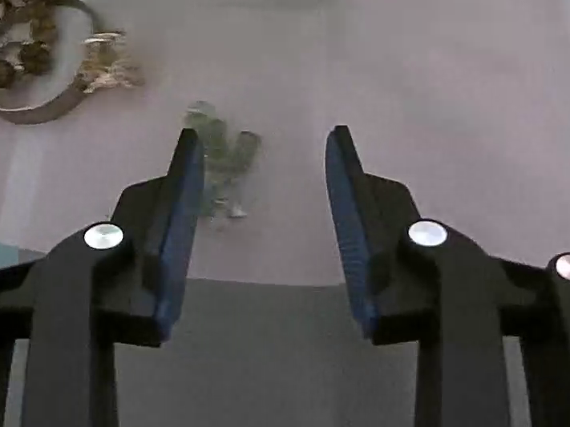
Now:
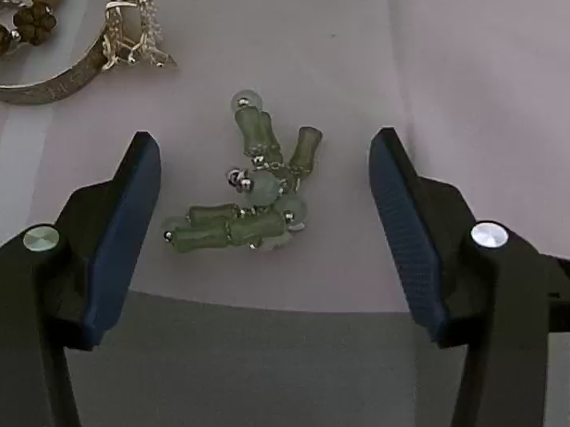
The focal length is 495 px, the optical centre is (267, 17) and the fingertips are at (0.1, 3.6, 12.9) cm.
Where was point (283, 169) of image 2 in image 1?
[225, 166]
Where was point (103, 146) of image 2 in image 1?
[91, 153]
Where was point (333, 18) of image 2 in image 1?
[276, 37]
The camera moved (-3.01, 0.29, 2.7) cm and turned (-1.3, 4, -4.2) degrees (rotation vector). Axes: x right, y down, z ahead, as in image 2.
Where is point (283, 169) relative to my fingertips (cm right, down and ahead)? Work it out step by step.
Same point in image 1: (225, 166)
Lens distortion: small
Corrected for the turn = (225, 166) rotated by (1.3, -4, 4.2) degrees = (180, 150)
Disparity in x = 180 - 283 = -103 px
Pixels from centre = 180 - 267 = -87 px
Depth = (focal length * move right - pixels from centre * move ahead) / disparity = (495 * (-3.01) - (-87) * 2.7) / (-103) = (-1489.95 - (-234.9)) / (-103) = -1255.05 / (-103) = 12.2 cm
Right of the camera ~ 0.4 cm
Down from the camera ~ 3.9 cm
Offset = (right, down, depth) - fingertips = (0.4, 3.9, 12.2) - (0.1, 3.6, 12.9) = (0.3, 0.3, -0.7) cm
Between the fingers? yes
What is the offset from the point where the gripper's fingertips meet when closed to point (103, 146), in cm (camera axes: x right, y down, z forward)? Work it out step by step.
Same point in image 1: (91, 153)
Lens distortion: too large to triangulate
Estimated depth ~ 12.9 cm
Right of the camera ~ -4.6 cm
Down from the camera ~ 3.6 cm
Offset = (right, down, depth) - fingertips = (-4.6, 3.6, 12.9) - (0.1, 3.6, 12.9) = (-4.7, 0.0, 0.0) cm
Between the fingers? maybe
